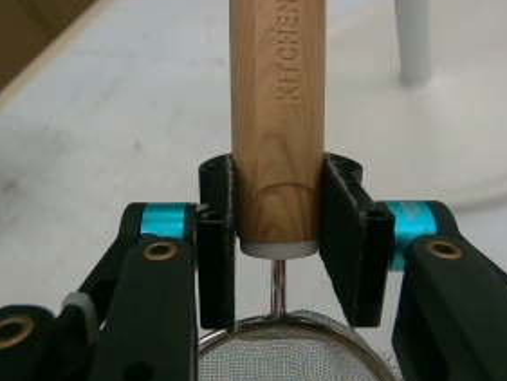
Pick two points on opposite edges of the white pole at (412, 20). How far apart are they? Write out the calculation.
True size ~ 1.7 cm
Edge pixels: (398, 21), (428, 20)
Size in the image = sqrt((428 - 398)**2 + (21 - 20)**2) = 30 px
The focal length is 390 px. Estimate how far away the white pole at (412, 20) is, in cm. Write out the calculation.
Distance = focal length * true size / size in the image = 390 * 1.7 / 30 = 22.1 cm
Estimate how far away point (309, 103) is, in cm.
8.0
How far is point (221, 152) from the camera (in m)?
0.31
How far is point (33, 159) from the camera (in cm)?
42.5
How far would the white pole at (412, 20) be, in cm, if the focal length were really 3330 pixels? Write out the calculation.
Distance = focal length * true size / size in the image = 3330 * 1.7 / 30 = 188.7 cm
